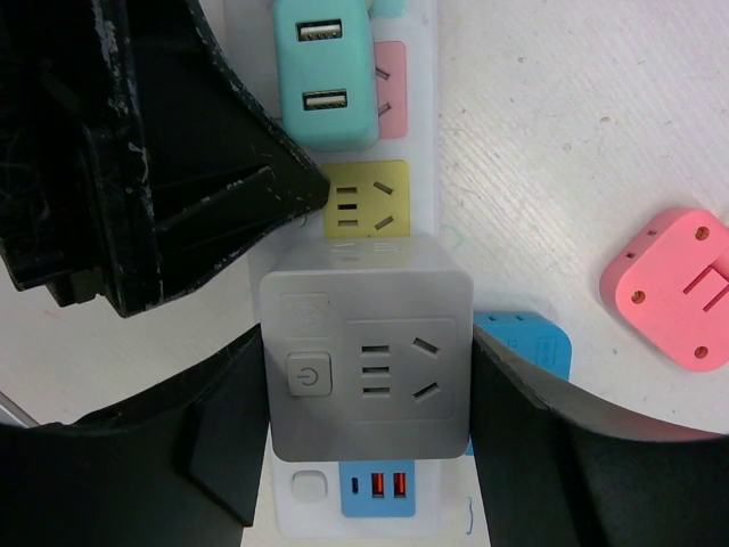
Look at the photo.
Say whether the surface at (30, 315) is located less than 44 cm from the camera that shot this.
Answer:
yes
Say whether the surface at (248, 519) is located less than 21 cm from the camera that shot this.
Answer:
yes
Say whether the surface at (291, 392) is located less than 30 cm from the camera that shot this.
Answer:
yes
Say whether the surface at (638, 341) is located less than 10 cm from the camera that shot this.
Answer:
no
Say whether the surface at (505, 104) is located less than 40 cm from the camera that shot this.
Answer:
yes
Say whether the surface at (699, 35) is located less than 13 cm from the camera that shot this.
Answer:
no
Judging from the image, how far is the surface at (638, 341) from the surface at (505, 104)? A rough figure will do.
Answer:
~13 cm
